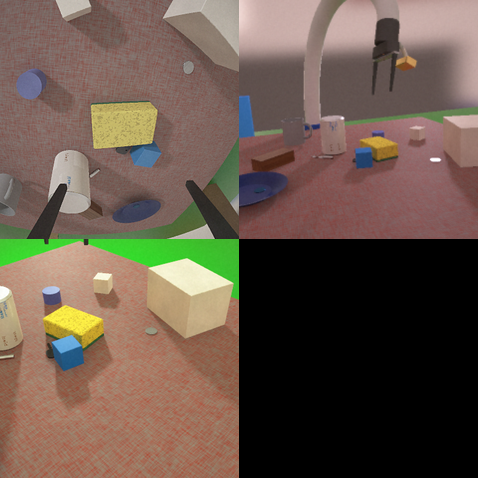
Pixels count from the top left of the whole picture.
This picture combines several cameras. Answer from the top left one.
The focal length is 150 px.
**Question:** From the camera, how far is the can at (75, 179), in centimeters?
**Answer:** about 23.2 centimeters

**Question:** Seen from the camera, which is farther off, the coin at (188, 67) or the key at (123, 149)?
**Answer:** the key

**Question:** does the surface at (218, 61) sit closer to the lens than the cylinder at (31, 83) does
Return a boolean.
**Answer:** false

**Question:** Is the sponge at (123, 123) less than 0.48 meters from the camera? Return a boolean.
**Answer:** true

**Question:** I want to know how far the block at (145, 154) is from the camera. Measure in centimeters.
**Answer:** about 28.4 centimeters

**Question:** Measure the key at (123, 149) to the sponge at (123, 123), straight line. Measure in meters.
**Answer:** about 0.096 meters

